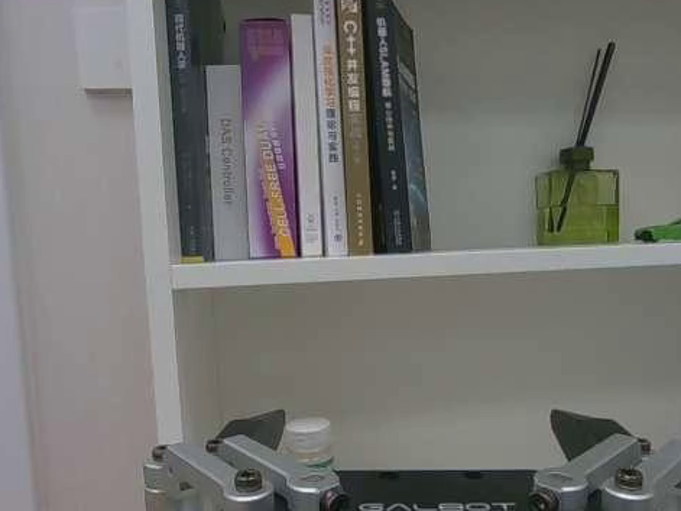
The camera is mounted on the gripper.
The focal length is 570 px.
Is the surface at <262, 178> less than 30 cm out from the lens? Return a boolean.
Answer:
false
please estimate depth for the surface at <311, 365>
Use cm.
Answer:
68.2 cm
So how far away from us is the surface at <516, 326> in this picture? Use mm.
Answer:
706 mm
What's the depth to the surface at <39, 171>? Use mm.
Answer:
658 mm
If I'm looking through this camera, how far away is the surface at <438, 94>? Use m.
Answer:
0.689 m
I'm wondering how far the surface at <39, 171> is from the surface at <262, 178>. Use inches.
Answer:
12.1 in
